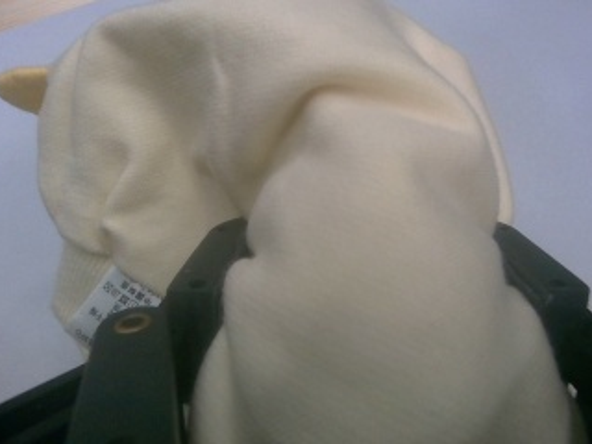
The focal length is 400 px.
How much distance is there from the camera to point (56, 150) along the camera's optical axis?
0.109 meters

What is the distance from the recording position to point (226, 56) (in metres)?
0.086

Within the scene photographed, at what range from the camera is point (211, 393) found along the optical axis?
6.6cm

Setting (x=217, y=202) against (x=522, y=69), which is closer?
(x=217, y=202)

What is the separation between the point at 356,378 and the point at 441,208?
3.3cm

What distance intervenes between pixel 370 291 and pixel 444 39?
0.333 metres

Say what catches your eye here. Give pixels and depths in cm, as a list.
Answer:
- fabric (345, 185): 7.0 cm
- small white label (106, 302): 11.0 cm

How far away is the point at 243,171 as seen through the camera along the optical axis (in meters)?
0.093

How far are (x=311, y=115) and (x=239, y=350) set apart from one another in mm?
45

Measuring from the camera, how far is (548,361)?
0.216 feet

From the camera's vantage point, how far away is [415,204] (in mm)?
68

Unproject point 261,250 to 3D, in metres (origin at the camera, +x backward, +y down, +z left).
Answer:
(-0.076, 0.005, 0.006)

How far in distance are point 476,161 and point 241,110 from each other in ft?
0.166

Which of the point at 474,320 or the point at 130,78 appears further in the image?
the point at 130,78

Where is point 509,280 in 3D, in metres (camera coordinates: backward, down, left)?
(-0.080, 0.012, -0.044)

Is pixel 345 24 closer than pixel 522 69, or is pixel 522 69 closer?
pixel 345 24

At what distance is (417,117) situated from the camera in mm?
79

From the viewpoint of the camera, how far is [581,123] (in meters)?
0.312
